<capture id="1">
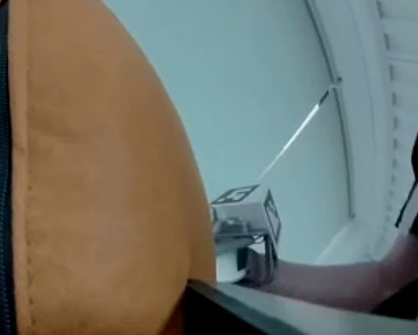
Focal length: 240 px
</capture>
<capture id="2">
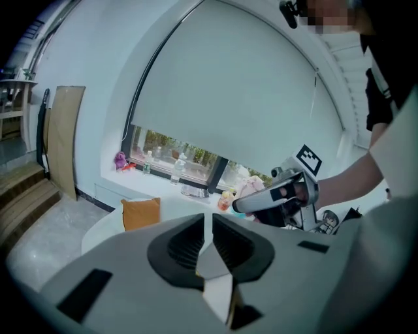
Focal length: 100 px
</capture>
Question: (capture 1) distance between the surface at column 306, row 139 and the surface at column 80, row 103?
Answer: Estimated: 1916 millimetres.

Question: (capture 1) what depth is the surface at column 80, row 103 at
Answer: 63 millimetres from the camera.

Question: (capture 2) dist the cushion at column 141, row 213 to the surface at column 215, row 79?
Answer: Best guess: 1006 millimetres.

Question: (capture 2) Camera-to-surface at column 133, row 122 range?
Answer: It's about 689 millimetres away.

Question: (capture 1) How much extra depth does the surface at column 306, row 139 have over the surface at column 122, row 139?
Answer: 1757 millimetres, approximately.

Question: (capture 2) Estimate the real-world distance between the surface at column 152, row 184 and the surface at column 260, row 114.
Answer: I get 1093 millimetres.

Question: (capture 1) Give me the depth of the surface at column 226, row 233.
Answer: 279 millimetres, roughly.

